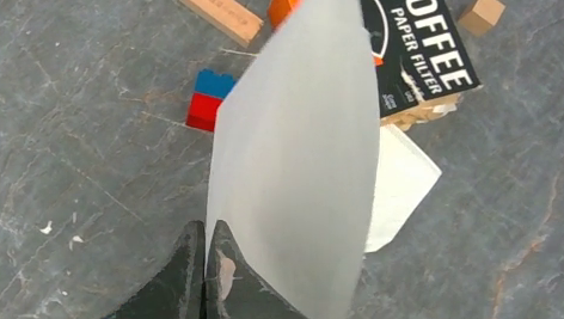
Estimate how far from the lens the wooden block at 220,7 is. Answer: Close to 0.444 metres.
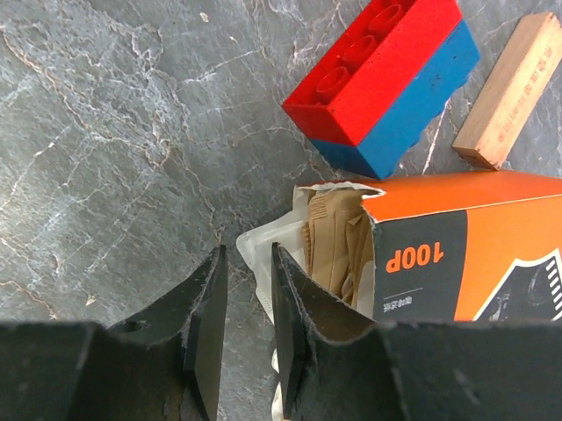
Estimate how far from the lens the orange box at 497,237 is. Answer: Close to 0.149 metres.
